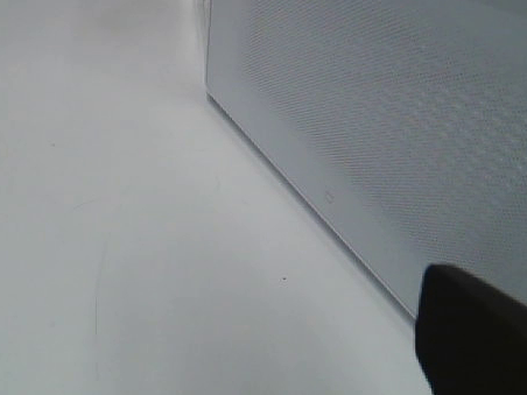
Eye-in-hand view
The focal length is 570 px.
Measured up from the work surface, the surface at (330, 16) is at 15.8 cm.
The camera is 35.5 cm above the work surface.
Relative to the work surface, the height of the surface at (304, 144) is 5.4 cm.
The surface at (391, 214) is 6.7 cm above the work surface.
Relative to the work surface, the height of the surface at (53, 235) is 0.0 cm.
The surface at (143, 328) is 0.0 cm above the work surface.
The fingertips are 24.3 cm off the work surface.
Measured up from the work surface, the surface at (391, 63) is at 15.9 cm.
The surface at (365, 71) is 14.2 cm above the work surface.
